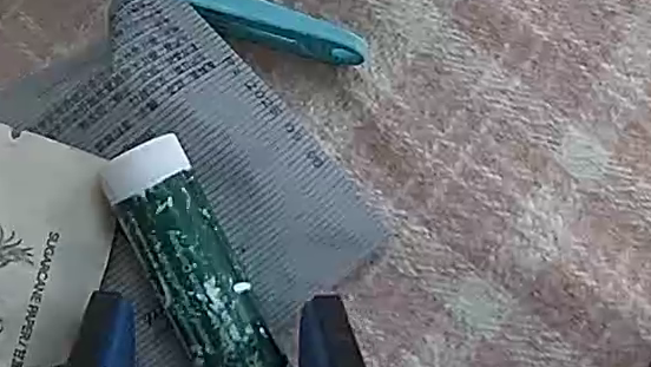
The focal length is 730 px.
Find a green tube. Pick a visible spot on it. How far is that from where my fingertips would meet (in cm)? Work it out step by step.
Where the fingertips would meet: pixel (226, 319), depth ≈ 12.9 cm
Green tube: pixel (214, 295), depth ≈ 11.2 cm
Forward = object depth - fingertip depth = 11.2 - 12.9 = -1.7 cm
Right of the fingertips ≈ -0.2 cm
Down from the fingertips ≈ -0.9 cm
Straight-line distance = √(forward² + right² + down²) = √((-1.7)² + (-0.2)² + (-0.9)²) = 1.9 cm
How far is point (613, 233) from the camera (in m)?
0.129
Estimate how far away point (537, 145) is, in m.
0.136
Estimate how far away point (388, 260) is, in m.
0.131
